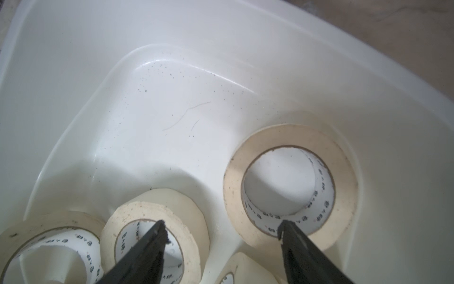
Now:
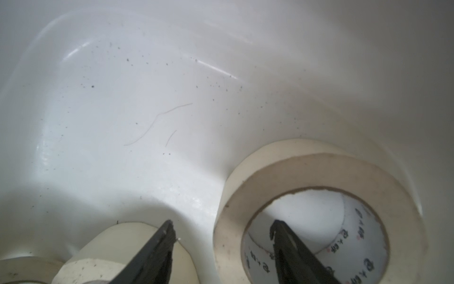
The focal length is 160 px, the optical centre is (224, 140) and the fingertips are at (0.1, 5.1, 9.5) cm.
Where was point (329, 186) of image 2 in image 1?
[294, 145]
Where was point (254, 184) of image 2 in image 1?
[249, 144]
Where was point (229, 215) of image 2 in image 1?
[234, 166]
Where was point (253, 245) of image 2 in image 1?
[250, 202]
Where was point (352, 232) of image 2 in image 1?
[319, 190]
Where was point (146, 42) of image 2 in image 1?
[184, 64]
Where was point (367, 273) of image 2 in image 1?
[325, 209]
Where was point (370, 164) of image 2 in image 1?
[317, 130]
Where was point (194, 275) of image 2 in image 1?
[206, 230]
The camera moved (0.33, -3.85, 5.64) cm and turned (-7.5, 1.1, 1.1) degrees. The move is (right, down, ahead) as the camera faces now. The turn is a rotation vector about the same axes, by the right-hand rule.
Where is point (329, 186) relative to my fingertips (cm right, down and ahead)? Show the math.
Match in image 1: (294, 145)
Lens distortion: small
With the camera's turn undone = (294, 145) rotated by (7.5, -1.1, -1.1) degrees = (291, 123)
Disparity in y = 123 − 186 = -63 px
Pixels from centre = 123 − 140 = -17 px
Depth = (focal length × move down − pixels from centre × move ahead) / disparity = (160 × (-3.85) − (-17) × 5.64) / (-63) = (-616 − (-95.88)) / (-63) = -520.12 / (-63) = 8.3 cm
Right of the camera ≈ 5.4 cm
Down from the camera ≈ 2.2 cm
Offset = (right, down, depth) − fingertips = (5.4, 2.2, 8.3) − (0.1, 5.1, 9.5) = (5.3, -2.9, -1.2) cm
Is that point where the fingertips would close? no
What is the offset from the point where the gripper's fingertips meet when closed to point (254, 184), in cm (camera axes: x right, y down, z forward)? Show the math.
Match in image 1: (249, 144)
Lens distortion: small
With the camera's turn undone = (249, 144) rotated by (7.5, -1.1, -1.1) degrees = (246, 123)
Disparity in y = 123 − 184 = -61 px
Pixels from centre = 123 − 140 = -17 px
Depth = (focal length × move down − pixels from centre × move ahead) / disparity = (160 × (-3.85) − (-17) × 5.64) / (-61) = (-616 − (-95.88)) / (-61) = -520.12 / (-61) = 8.5 cm
Right of the camera = (x − centre x) × depth / focal length = (254 − 224) × 8.5 / 160 = 1.6 cm
Down from the camera = (y − centre y) × depth / focal length = (184 − 140) × 8.5 / 160 = 2.3 cm
Offset = (right, down, depth) − fingertips = (1.6, 2.3, 8.5) − (0.1, 5.1, 9.5) = (1.5, -2.8, -1.0) cm
Is that point where the fingertips would close? no
